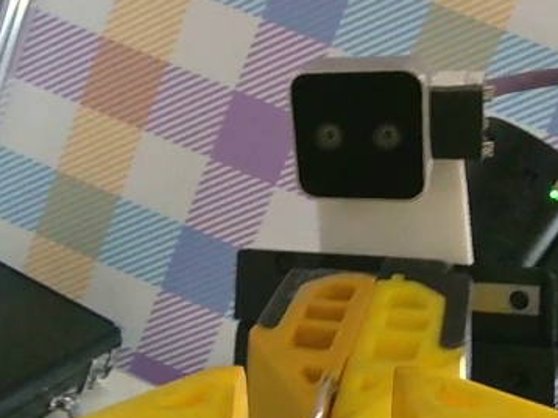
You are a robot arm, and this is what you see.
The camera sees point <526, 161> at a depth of 248 mm.
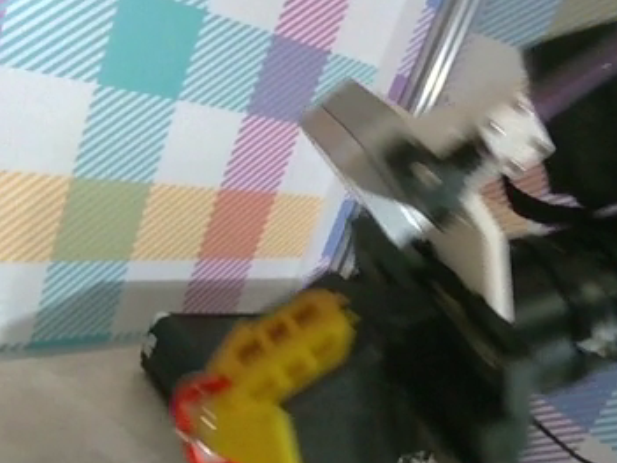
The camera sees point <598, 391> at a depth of 746 mm.
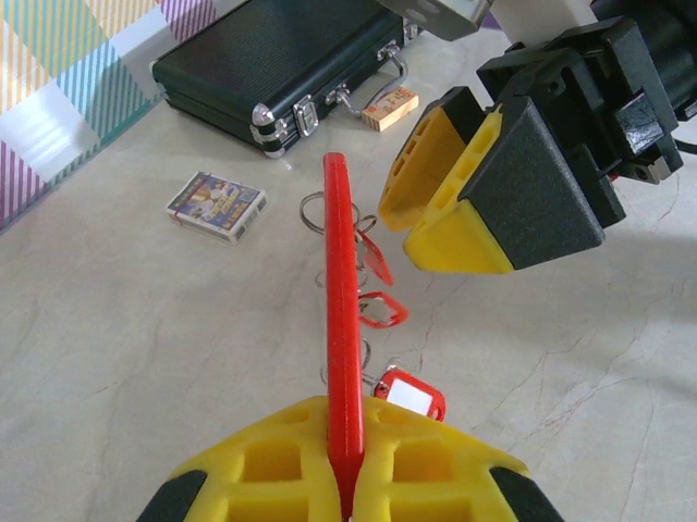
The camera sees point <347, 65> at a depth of 469 mm.
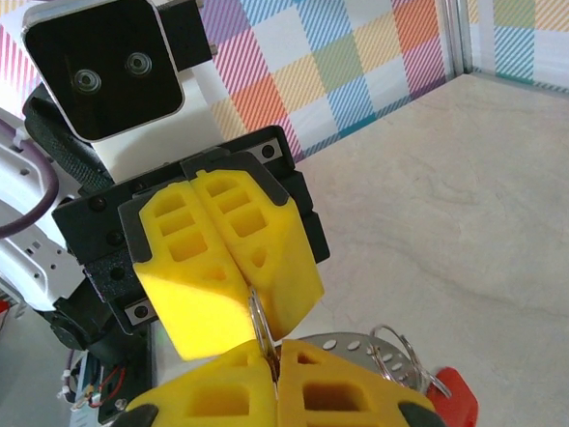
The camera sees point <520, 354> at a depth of 341 mm.
